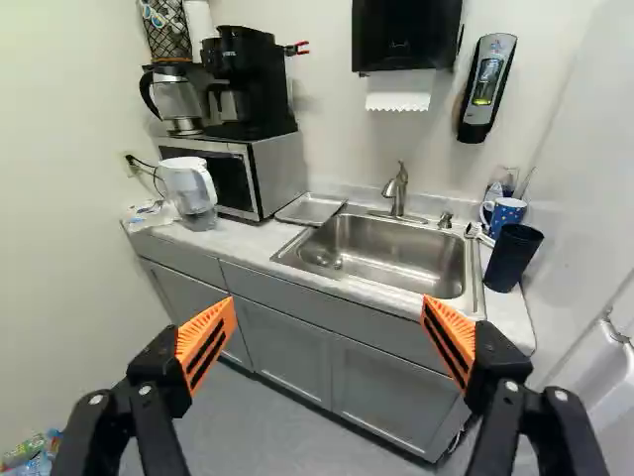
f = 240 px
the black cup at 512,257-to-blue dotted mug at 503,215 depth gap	0.20 meters
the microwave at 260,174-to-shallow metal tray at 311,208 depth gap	0.20 meters
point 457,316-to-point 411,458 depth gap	0.79 meters
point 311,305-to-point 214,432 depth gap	0.28 meters
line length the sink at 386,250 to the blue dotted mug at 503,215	0.42 meters
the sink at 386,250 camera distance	1.01 meters
